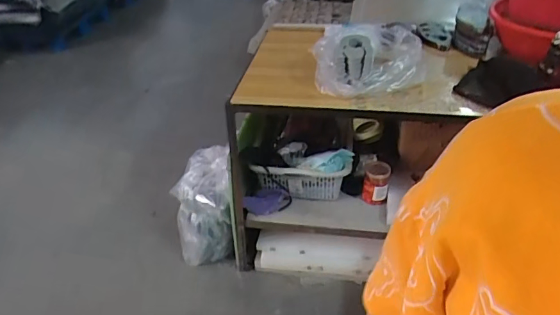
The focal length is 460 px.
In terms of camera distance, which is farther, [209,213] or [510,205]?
[209,213]

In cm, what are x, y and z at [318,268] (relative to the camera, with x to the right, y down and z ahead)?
(14.3, 41.7, 172.7)

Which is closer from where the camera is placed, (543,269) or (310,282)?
(543,269)

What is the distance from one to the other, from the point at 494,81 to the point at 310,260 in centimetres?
88.4

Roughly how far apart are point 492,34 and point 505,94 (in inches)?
9.62

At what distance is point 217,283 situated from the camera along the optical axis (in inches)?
68.78

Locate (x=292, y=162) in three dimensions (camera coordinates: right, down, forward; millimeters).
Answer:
(45, 17, 1654)

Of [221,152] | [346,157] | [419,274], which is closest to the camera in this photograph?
[419,274]

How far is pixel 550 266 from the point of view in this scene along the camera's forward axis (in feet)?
0.646

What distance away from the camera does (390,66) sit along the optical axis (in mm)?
1390

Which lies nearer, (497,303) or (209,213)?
(497,303)

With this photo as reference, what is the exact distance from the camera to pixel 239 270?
1.781m

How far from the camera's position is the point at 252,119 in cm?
152.8

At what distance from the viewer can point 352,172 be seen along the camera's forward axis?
1.656 m

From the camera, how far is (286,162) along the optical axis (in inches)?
66.03

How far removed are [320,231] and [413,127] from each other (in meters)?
0.500

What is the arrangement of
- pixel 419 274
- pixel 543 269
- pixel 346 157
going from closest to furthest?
pixel 543 269, pixel 419 274, pixel 346 157

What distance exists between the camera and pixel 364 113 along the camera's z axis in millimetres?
1396

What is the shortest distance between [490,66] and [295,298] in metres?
1.043

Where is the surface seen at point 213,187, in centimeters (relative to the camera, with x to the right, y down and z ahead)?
(-25.0, 11.5, 173.2)

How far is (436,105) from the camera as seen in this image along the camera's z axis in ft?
4.405

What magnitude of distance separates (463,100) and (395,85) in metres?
0.200

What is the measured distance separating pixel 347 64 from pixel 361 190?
52.8 cm
